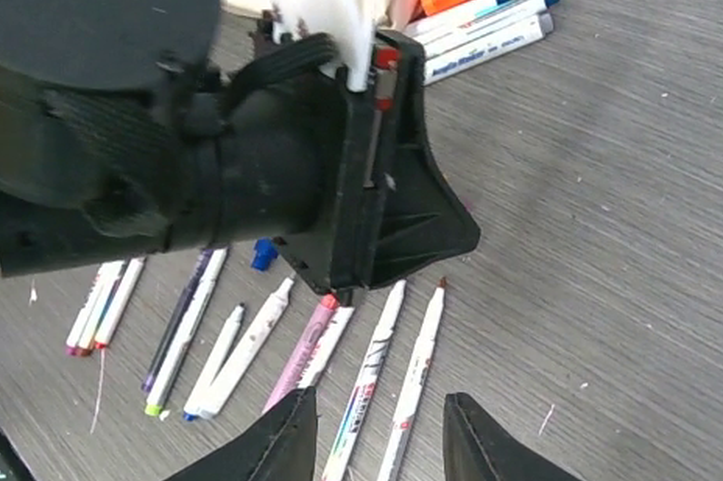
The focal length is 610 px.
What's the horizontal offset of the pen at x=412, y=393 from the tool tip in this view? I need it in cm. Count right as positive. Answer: 1.5
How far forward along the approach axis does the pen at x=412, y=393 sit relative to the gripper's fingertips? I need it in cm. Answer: 10.4
